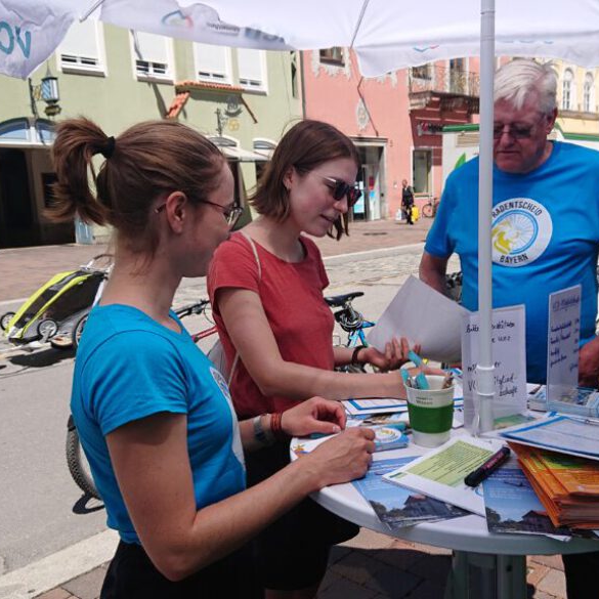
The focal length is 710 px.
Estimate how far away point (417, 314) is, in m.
1.962
